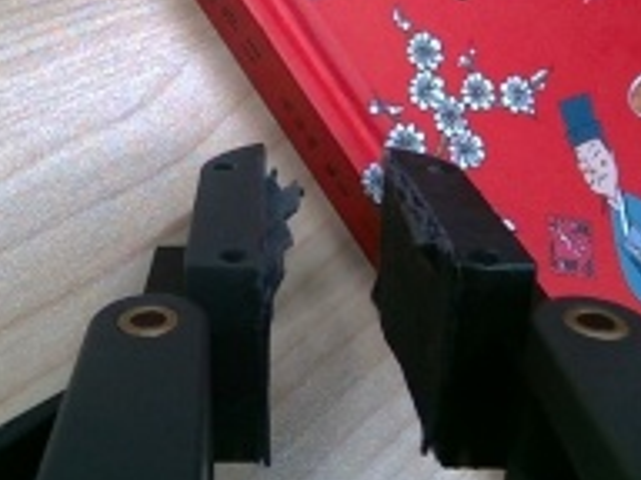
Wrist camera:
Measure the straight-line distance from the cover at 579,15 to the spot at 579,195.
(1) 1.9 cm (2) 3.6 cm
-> 2
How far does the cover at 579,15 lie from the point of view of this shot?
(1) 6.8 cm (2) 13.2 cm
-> 2
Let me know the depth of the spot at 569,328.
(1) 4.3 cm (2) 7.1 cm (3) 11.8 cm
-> 2
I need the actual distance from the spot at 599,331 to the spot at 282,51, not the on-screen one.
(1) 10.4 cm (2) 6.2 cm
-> 2
